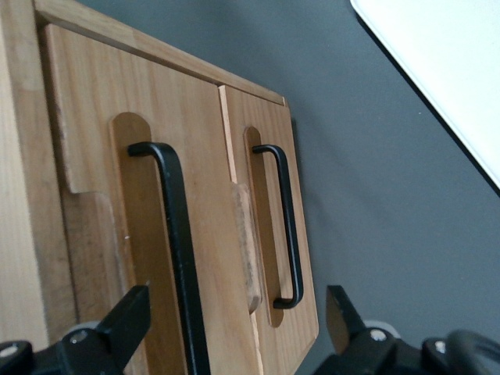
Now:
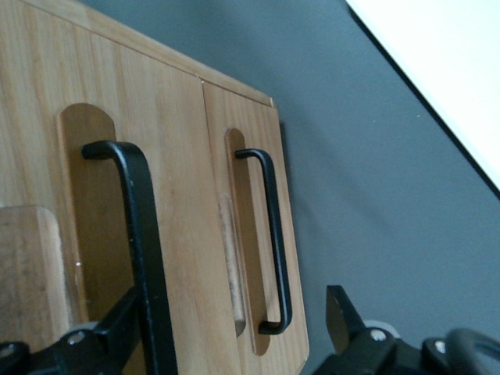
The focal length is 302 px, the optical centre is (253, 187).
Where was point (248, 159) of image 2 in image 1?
[264, 154]
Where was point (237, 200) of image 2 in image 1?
[251, 190]
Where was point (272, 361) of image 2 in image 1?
[285, 333]
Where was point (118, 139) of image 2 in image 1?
[152, 140]
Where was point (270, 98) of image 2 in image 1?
[283, 98]
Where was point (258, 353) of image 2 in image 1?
[273, 325]
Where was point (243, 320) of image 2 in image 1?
[260, 296]
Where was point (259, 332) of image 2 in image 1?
[274, 307]
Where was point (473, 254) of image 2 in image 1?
[470, 241]
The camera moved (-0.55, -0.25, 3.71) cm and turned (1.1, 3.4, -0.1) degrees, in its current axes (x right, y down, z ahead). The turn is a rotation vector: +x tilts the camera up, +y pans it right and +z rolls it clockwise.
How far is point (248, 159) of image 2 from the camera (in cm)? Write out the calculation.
Same point in image 1: (264, 154)
Lens distortion: small
Corrected for the turn = (264, 154) rotated by (-1.1, -3.4, 0.1) degrees = (246, 160)
Parallax in x = 246 - 248 = -2 px, too small to triangulate
Estimated depth ≈ 29.1 cm
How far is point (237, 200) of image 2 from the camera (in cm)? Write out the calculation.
Same point in image 1: (251, 190)
Lens distortion: small
Corrected for the turn = (251, 190) rotated by (-1.1, -3.4, 0.1) degrees = (233, 196)
Parallax in x = 233 - 237 = -4 px, too small to triangulate
Estimated depth ≈ 26.9 cm
